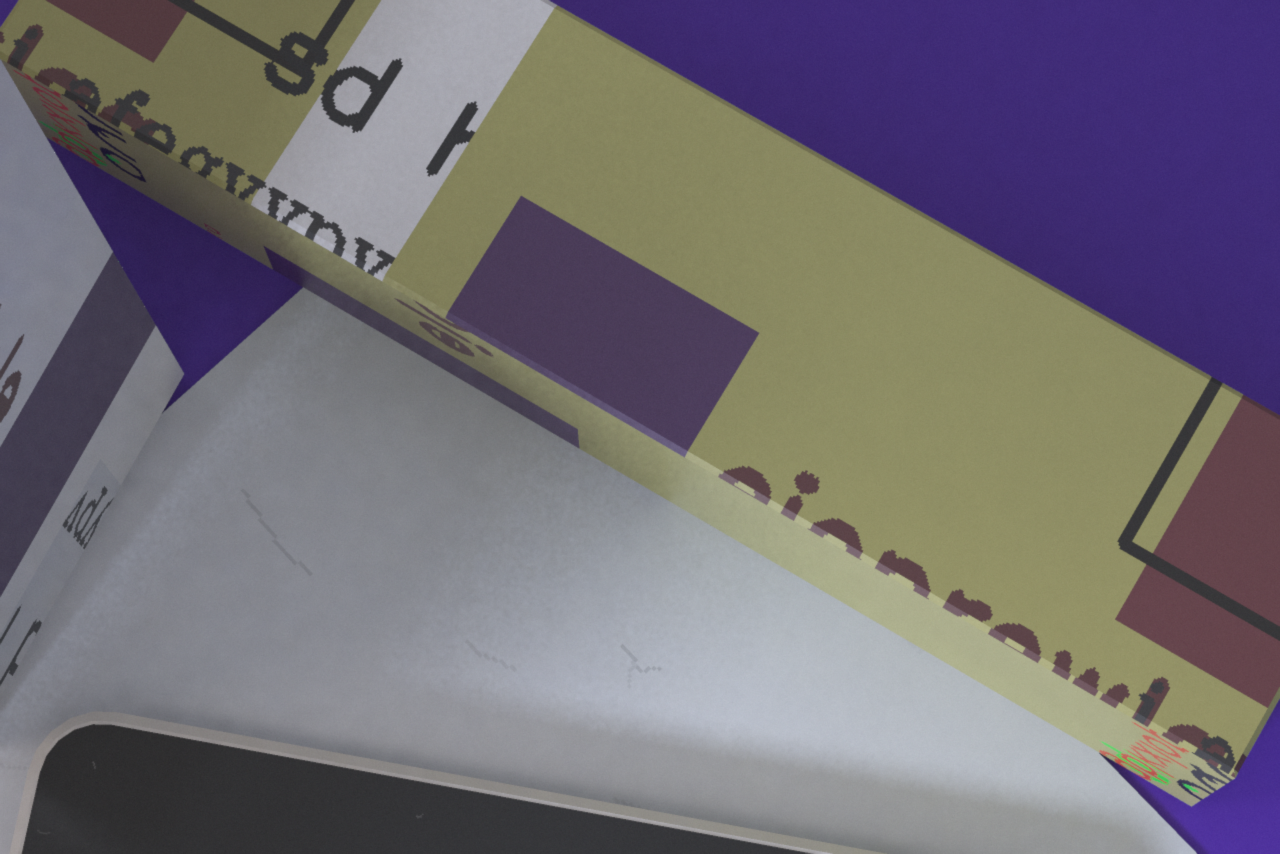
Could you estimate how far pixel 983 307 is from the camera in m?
0.44

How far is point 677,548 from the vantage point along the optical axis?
471 mm

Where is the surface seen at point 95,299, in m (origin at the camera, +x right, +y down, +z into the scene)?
(-0.068, -0.016, 0.415)

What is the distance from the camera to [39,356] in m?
0.40

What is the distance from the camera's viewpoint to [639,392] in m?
0.44

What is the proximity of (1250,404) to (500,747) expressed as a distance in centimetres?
11.5

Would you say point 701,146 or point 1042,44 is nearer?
point 701,146

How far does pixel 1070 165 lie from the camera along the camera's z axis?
48.4 centimetres

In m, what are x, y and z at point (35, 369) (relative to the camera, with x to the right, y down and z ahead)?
(-0.074, -0.007, 0.405)

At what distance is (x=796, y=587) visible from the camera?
0.47 meters

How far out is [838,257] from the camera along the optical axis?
44.3 centimetres

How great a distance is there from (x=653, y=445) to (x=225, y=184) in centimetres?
6.8

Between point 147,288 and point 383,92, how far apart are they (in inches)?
2.16

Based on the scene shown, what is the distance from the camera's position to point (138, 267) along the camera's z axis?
48.1 centimetres

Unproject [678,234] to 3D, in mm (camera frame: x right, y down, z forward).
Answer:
(5, -26, 443)

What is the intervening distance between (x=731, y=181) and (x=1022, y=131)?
0.06m

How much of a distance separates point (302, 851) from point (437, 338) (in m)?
0.07

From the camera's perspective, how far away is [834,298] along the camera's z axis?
1.449 feet

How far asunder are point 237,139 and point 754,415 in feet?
0.26

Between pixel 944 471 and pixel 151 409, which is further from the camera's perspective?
pixel 151 409
